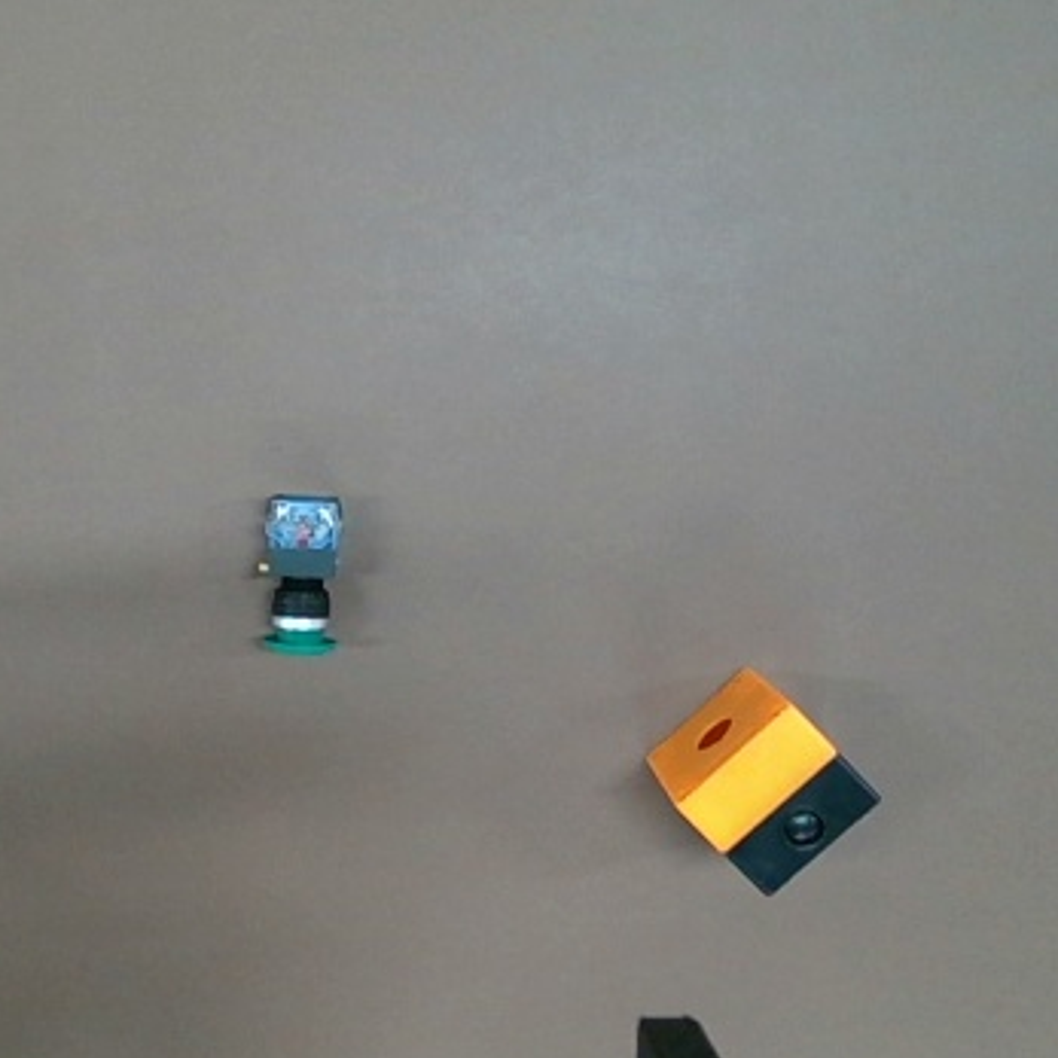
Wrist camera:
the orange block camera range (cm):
55
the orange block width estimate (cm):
7
